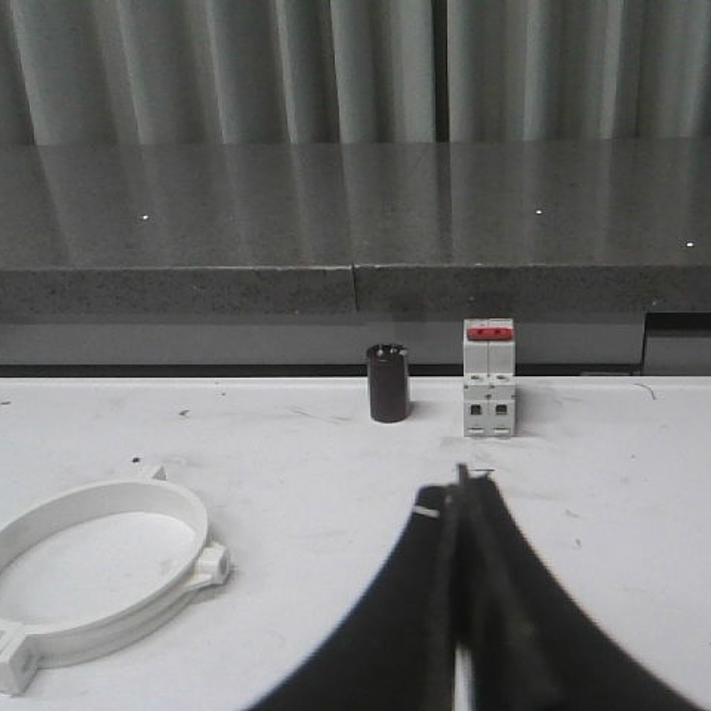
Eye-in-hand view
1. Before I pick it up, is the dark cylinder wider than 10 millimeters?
yes
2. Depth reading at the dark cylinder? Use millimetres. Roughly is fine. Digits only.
517
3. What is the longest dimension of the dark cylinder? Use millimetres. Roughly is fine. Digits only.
57
